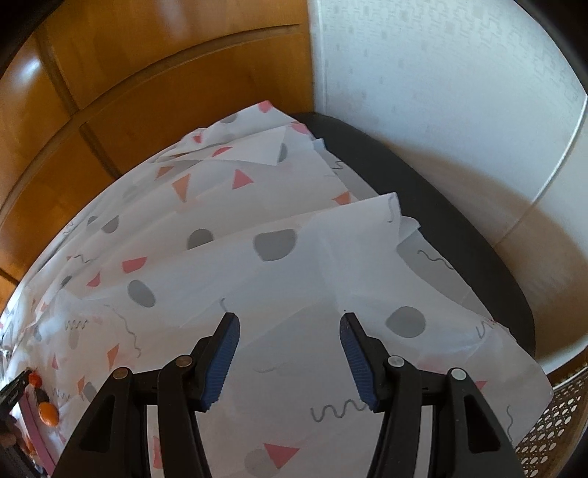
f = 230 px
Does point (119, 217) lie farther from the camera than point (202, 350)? Yep.
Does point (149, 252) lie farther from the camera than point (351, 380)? Yep.
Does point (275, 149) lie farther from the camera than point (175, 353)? Yep.
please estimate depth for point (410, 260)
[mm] 196 mm.
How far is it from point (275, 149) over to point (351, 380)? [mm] 246 mm.
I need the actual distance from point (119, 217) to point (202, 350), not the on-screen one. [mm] 228 mm.
